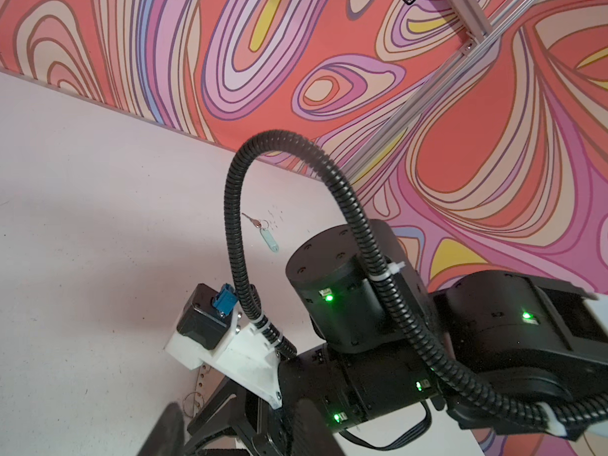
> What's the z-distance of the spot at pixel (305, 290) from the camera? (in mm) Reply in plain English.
207 mm, roughly.
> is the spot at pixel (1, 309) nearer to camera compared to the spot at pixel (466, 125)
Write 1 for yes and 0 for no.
1
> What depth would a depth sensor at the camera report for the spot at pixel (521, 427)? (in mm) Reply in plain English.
It's about 206 mm away.
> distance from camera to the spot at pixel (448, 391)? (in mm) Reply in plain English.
The spot at pixel (448, 391) sits about 215 mm away.
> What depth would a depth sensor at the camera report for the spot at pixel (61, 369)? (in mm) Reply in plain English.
It's 257 mm away.
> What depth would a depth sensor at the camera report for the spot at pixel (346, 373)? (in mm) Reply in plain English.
Approximately 235 mm.
